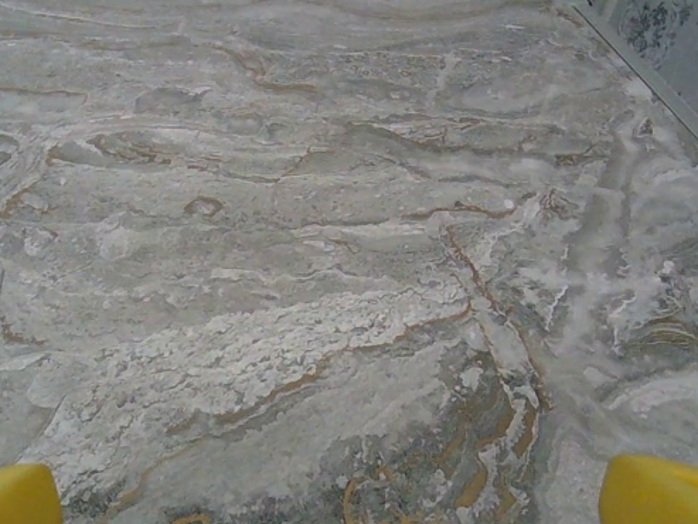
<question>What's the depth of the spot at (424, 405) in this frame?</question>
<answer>Roughly 16.9 centimetres.</answer>
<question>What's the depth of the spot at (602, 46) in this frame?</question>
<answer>Roughly 32.5 centimetres.</answer>
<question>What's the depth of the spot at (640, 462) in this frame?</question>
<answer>Roughly 8.6 centimetres.</answer>
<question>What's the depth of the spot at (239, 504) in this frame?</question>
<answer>Roughly 14.6 centimetres.</answer>
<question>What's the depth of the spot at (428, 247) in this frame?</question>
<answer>Roughly 21.2 centimetres.</answer>
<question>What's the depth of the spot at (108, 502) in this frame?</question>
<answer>Roughly 14.3 centimetres.</answer>
